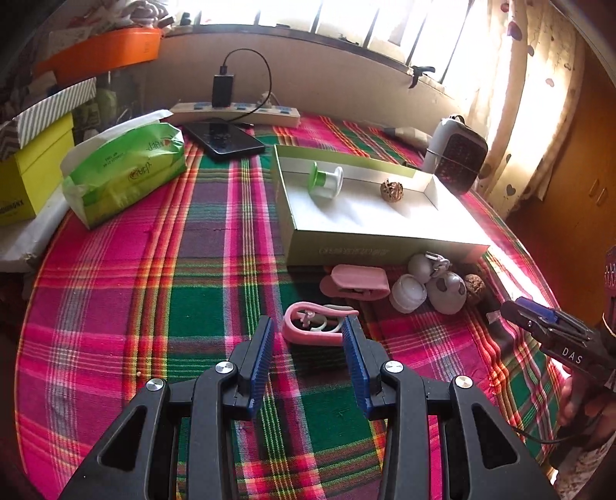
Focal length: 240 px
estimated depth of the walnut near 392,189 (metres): 0.27
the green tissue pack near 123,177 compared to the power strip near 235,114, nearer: green tissue pack
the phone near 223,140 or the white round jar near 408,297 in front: white round jar
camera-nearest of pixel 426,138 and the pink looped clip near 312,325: pink looped clip near 312,325
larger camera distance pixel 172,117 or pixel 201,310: pixel 172,117
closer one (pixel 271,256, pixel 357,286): pixel 357,286
